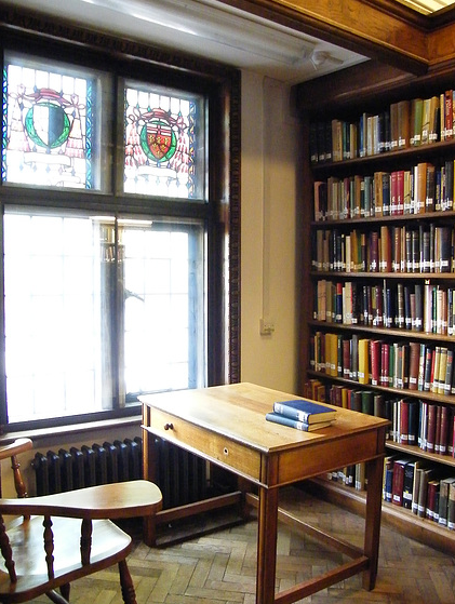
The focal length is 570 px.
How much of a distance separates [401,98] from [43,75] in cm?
213

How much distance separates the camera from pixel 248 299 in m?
3.81

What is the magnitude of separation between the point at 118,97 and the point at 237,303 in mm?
1428

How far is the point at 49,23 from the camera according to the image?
9.72ft

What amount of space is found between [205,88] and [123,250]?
3.96 ft

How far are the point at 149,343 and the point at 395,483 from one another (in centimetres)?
170

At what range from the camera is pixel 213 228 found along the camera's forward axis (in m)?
3.77

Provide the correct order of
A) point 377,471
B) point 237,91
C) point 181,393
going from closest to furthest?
point 377,471 → point 181,393 → point 237,91

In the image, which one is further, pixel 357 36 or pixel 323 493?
pixel 323 493

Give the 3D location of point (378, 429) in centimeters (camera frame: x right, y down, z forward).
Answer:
(68, 58, 258)

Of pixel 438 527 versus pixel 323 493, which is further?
pixel 323 493

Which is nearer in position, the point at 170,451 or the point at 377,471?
the point at 377,471

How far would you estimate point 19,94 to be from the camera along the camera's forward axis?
3.05 meters

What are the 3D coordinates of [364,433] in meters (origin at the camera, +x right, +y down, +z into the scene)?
(0.61, 0.59, 2.54)

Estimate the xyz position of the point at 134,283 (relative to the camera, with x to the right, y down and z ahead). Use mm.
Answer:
(-563, -111, 3473)

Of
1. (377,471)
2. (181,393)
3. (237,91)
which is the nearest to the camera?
(377,471)

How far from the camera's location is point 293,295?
4.07 m

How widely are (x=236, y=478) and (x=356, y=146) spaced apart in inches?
89.1

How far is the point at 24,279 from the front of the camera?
10.2 ft

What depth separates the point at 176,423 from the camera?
2.80 metres

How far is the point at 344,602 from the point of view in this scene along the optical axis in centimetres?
258

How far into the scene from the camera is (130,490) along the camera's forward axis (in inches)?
86.0

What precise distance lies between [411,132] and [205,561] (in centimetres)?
263
